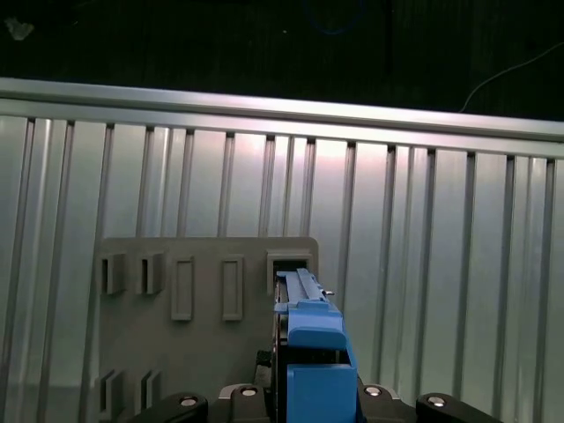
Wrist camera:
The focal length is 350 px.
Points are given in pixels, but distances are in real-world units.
Between pixel (346,305) and pixel (423,380), the distance is 103mm.
Looking through the camera, pixel (264,41) is about 1168mm away.
The difference in camera distance, pixel (43,55) minus pixel (423,380), is 847mm.
The camera is separated from pixel (215,88) by 1167mm.
